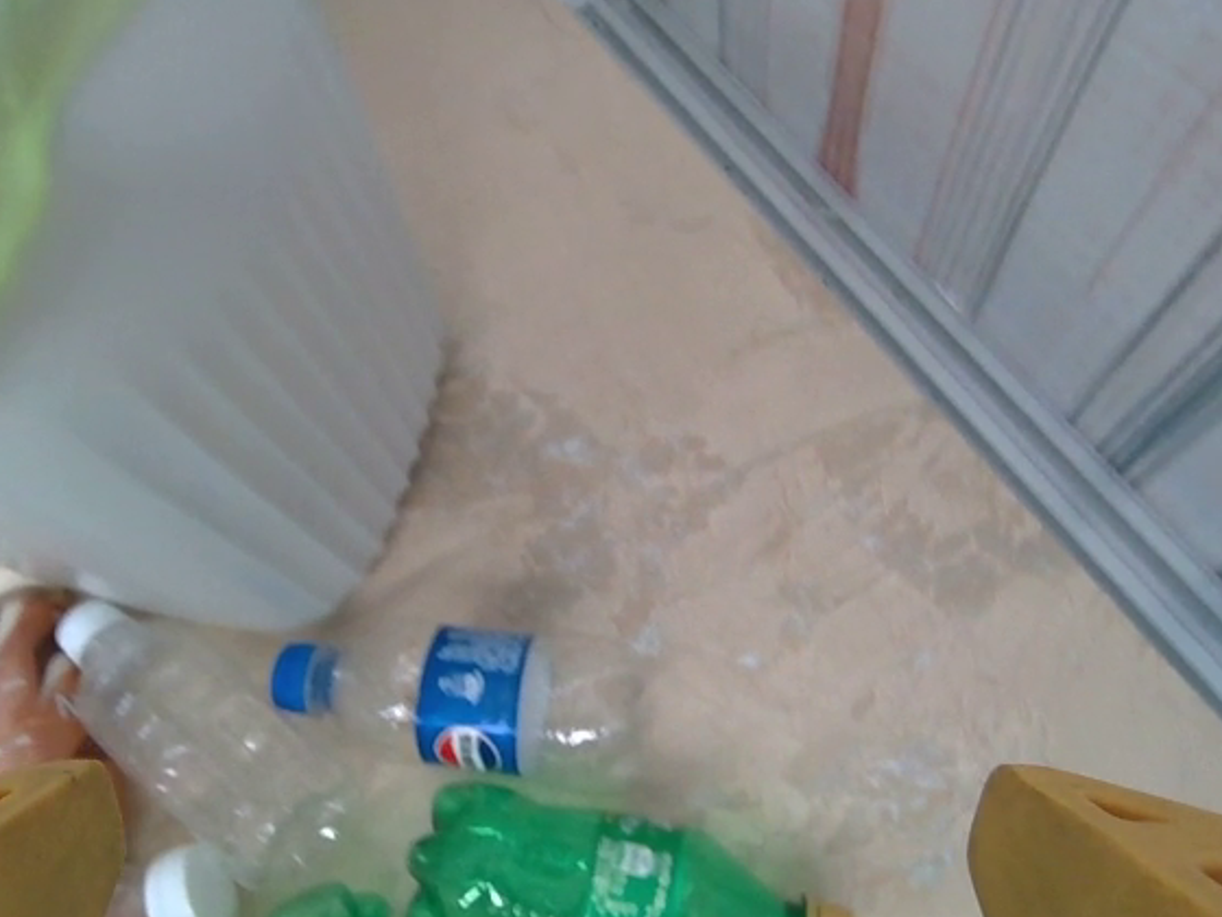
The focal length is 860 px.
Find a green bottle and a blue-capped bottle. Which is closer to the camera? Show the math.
Green bottle: at (633, 904), depth ≈ 29.2 cm
Blue-capped bottle: at (463, 697), depth ≈ 33.4 cm
Depths: 29.2 < 33.4
Closer to the camera: green bottle
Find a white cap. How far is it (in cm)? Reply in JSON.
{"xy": [190, 894], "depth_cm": 33.5}
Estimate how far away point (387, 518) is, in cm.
40.0
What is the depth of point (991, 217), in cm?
39.9
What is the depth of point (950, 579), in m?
0.369
